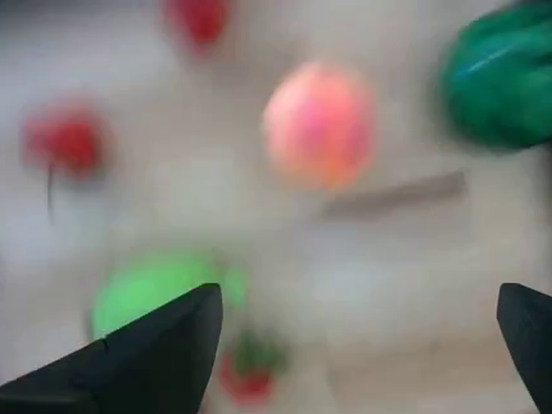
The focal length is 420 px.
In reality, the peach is 5.2 cm wide.
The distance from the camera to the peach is 18.4 cm.
